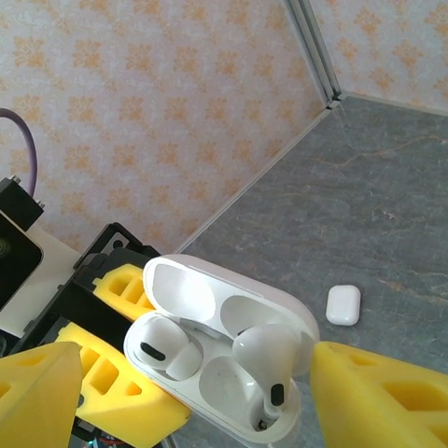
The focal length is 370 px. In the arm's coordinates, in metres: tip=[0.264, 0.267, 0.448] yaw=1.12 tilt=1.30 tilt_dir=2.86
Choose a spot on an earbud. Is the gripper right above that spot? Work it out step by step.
Earbud: pixel (164, 347)
Going straight down, the gripper lands at: (235, 387)
Error right in the image ≈ -0.014 m
Error up in the image ≈ 0.009 m
Image right, in the arm's axes = (cos(yaw), sin(yaw)) = (cos(1.12), sin(1.12)) = (0.436, 0.900)
Image up, in the arm's axes = (-sin(yaw), cos(yaw)) = (-0.900, 0.436)
Move = error right × image right + error up × image up = -0.014 × (0.436, 0.900) + 0.009 × (-0.900, 0.436) = (-0.014, -0.009) m
New position = tip + move = (0.264, 0.267) + (-0.014, -0.009) = (0.250, 0.258) m
Length of the move = √((-0.014)² + (-0.009)²) = 0.017 m
Lined up (within 0.02 m)? 0.017 < 0.02, so yes
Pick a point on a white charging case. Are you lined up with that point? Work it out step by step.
White charging case: pixel (216, 302)
Going straight down, the gripper lands at: (235, 387)
Error right in the image ≈ 0.004 m
Error up in the image ≈ 0.017 m
Image right, in the arm's axes = (cos(yaw), sin(yaw)) = (cos(1.12), sin(1.12)) = (0.436, 0.900)
Image up, in the arm's axes = (-sin(yaw), cos(yaw)) = (-0.900, 0.436)
Move = error right × image right + error up × image up = 0.004 × (0.436, 0.900) + 0.017 × (-0.900, 0.436) = (-0.014, 0.011) m
New position = tip + move = (0.264, 0.267) + (-0.014, 0.011) = (0.250, 0.278) m
Length of the move = √((-0.014)² + 0.011²) = 0.018 m
Lined up (within 0.02 m)? 0.018 < 0.02, so yes
